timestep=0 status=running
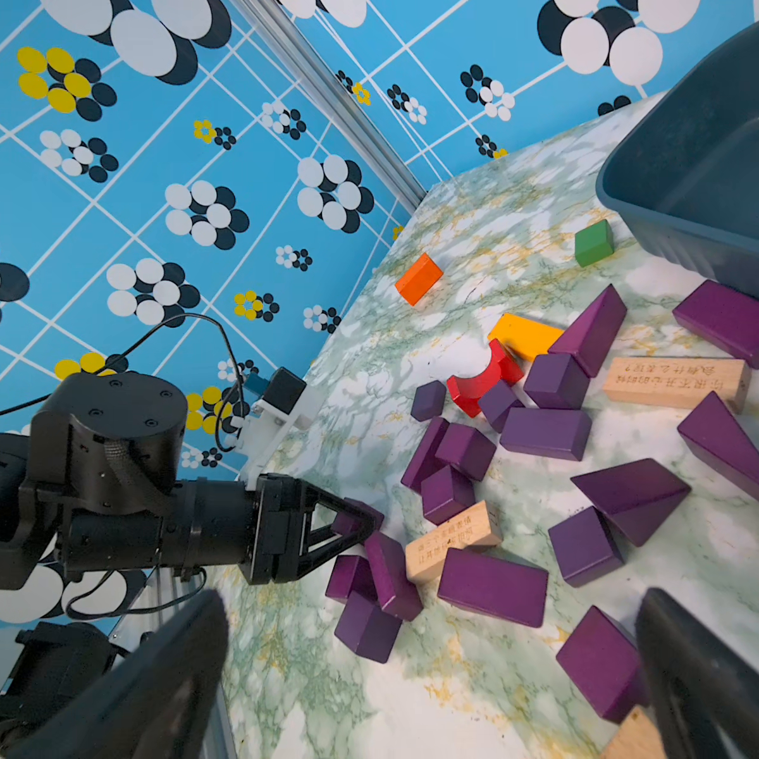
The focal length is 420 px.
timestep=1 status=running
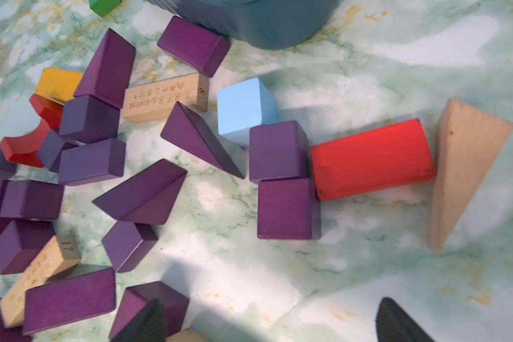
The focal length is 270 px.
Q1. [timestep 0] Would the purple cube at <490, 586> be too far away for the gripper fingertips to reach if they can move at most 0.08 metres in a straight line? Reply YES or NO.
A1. YES

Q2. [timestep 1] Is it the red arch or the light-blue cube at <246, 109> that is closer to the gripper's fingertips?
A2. the light-blue cube

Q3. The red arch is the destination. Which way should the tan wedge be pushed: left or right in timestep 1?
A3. left

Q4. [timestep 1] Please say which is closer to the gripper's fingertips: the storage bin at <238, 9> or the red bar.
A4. the red bar

